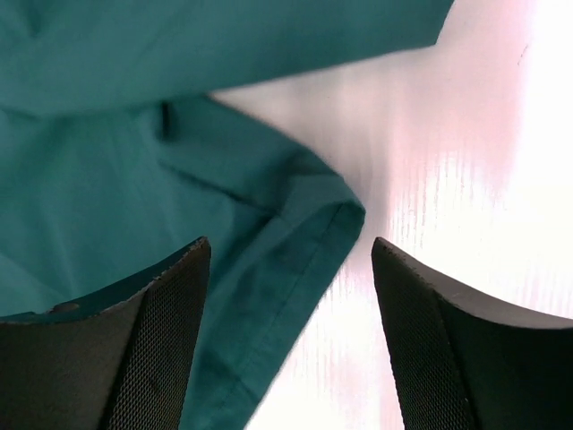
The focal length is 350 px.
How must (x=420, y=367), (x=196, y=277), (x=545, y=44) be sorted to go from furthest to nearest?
(x=545, y=44) → (x=196, y=277) → (x=420, y=367)

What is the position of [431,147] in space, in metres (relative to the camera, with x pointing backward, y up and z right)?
(-0.221, 0.040, 0.089)

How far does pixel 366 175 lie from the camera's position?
0.227 metres

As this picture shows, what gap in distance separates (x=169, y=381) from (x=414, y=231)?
0.172 metres

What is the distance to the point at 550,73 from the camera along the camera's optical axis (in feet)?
0.669

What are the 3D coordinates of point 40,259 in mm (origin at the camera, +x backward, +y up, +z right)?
(-258, -36, -182)

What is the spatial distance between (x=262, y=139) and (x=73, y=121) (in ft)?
0.431

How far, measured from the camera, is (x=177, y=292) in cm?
10.9

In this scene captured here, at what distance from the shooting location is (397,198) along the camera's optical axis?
0.741 ft

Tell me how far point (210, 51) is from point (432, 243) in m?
0.181

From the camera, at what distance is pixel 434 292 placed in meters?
0.088

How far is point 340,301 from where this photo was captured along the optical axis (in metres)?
0.237

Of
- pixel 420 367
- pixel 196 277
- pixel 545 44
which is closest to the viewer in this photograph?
pixel 420 367

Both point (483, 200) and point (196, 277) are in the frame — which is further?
point (483, 200)

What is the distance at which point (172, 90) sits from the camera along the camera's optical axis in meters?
0.224

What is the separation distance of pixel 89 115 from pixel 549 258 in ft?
1.011

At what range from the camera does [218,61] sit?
0.713 feet

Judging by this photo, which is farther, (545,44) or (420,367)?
(545,44)

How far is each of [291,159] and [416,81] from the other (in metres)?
0.091

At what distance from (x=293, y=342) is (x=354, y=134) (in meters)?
0.142

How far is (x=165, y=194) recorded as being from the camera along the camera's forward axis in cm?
23.4

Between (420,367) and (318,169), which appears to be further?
(318,169)

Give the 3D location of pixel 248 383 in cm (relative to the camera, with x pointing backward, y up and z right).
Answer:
(-24.2, -11.9, -2.8)
